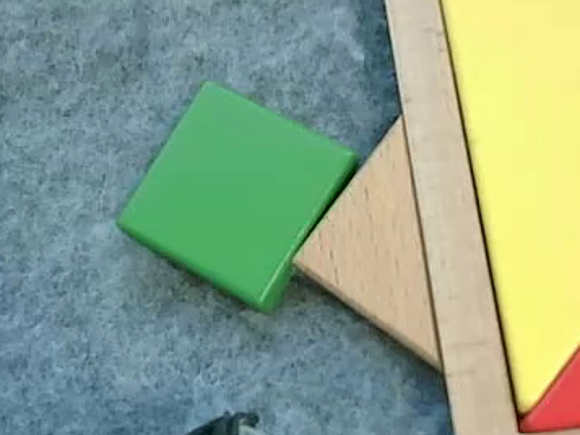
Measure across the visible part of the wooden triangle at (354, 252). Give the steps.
True span ≈ 2.4 cm
Edge pixels: (294, 262), (421, 243)
Span in pixels = sqrt((421 - 294)^2 + (262 - 243)^2) = 128 px
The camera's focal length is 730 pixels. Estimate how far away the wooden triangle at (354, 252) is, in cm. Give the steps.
Distance from the camera = focal length * true span / span in pixels = 730 * 2.4 / 128 = 13.7 cm
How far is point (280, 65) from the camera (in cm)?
15.9
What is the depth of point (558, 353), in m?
0.124
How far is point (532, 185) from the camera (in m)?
0.130
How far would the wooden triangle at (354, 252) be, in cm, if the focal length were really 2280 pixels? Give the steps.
Distance from the camera = focal length * true span / span in pixels = 2280 * 2.4 / 128 = 42.8 cm
